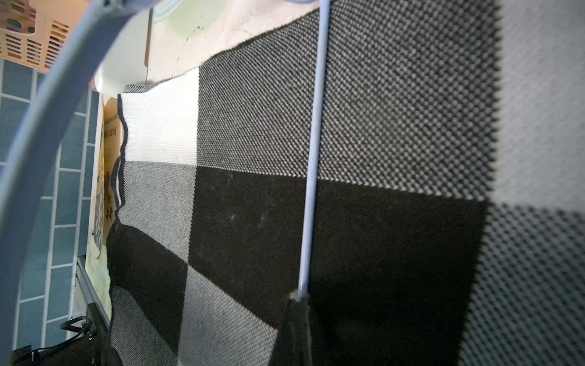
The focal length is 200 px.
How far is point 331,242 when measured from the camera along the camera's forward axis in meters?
0.09

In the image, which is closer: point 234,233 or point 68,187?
point 234,233

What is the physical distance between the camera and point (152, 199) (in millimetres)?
205

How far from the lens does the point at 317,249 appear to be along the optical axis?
0.316ft

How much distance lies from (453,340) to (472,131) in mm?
63

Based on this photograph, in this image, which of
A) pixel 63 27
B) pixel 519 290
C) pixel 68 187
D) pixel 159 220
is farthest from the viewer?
pixel 68 187

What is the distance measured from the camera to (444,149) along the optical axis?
0.07 m

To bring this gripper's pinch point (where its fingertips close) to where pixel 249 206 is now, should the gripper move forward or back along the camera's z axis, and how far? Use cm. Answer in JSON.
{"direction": "forward", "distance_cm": 2.6}

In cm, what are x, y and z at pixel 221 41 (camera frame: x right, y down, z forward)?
(-5.8, -10.9, 16.1)

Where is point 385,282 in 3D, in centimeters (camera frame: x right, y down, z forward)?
(3.5, 3.3, 7.8)

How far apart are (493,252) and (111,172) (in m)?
0.40

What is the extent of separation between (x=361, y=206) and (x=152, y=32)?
1.095 ft

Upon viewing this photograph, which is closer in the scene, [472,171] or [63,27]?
[472,171]

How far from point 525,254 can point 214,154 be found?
15.5 cm

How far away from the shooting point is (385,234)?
0.258ft

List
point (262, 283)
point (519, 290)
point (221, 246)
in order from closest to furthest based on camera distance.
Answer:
point (519, 290), point (262, 283), point (221, 246)

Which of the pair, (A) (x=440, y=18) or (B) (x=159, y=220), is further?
(B) (x=159, y=220)

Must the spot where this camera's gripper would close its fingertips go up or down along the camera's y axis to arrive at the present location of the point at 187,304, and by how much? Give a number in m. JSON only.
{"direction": "down", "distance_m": 0.032}

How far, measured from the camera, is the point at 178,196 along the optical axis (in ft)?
0.57

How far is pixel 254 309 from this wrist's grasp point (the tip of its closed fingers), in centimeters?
3.5

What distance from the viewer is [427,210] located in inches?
2.81

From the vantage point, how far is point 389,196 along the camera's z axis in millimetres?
79

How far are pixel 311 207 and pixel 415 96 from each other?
0.06 m

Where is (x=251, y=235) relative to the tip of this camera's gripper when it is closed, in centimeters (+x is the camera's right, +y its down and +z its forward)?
(-2.6, -2.6, 2.5)

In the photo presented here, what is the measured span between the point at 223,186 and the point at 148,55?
24.9cm

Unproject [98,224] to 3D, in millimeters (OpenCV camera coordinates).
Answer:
(-332, 53, 346)

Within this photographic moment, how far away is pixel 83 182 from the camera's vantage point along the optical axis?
0.51 metres
